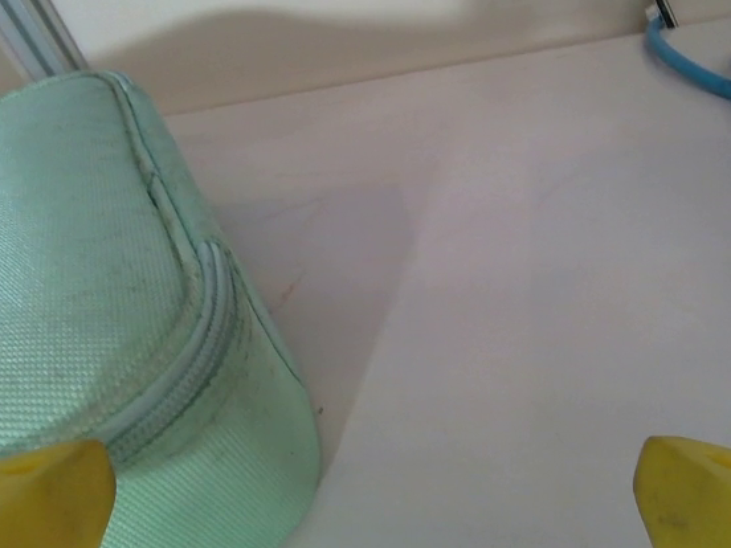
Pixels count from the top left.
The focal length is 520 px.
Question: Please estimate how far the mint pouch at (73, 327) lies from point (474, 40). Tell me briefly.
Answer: Approximately 39.1 cm.

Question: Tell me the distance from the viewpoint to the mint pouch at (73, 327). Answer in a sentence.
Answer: It's 12.1 cm away.

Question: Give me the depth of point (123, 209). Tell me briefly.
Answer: Close to 16.0 cm.

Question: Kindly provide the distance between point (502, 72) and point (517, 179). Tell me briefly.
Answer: 13.3 cm

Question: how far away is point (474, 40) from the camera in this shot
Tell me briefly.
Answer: Approximately 41.7 cm.

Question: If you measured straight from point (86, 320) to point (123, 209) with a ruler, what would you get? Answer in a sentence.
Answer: It comes to 5.0 cm.

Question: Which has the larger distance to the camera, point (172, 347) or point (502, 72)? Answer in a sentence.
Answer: Point (502, 72) sits farther back.

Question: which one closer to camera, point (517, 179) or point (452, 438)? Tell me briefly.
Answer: Going with point (452, 438).

